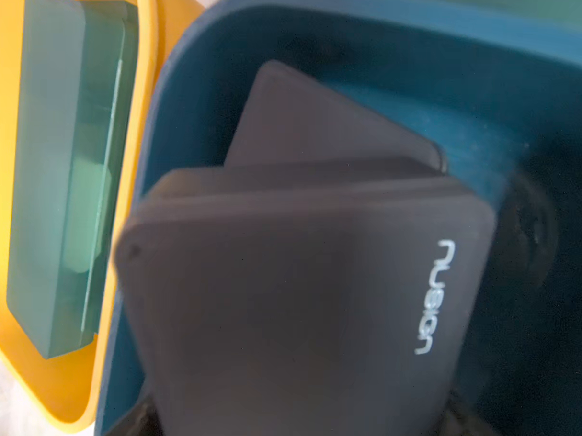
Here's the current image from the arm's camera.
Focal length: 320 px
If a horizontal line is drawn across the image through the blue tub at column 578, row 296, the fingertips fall below it.
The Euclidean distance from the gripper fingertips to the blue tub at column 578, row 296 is 10.1 cm.
